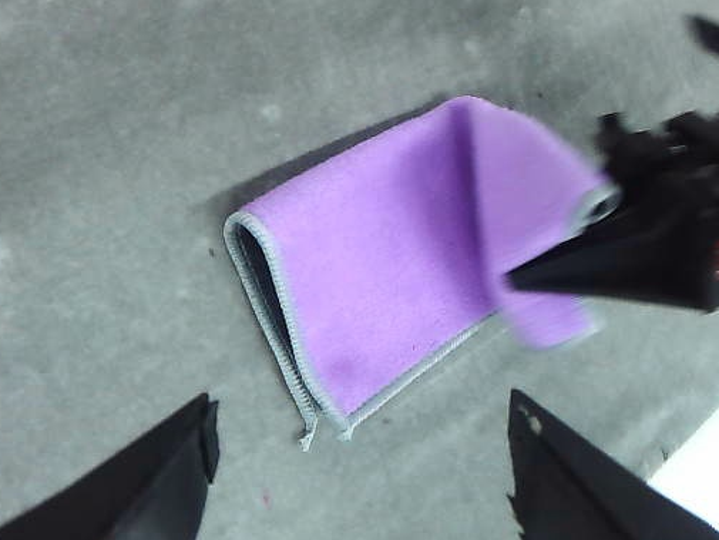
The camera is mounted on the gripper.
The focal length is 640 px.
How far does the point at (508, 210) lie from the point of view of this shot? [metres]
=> Approximately 0.303 m.
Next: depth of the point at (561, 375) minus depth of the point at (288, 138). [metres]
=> Approximately 0.086 m.
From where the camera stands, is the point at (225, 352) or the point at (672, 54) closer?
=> The point at (225, 352).
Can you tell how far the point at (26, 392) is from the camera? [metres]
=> Approximately 0.248 m.
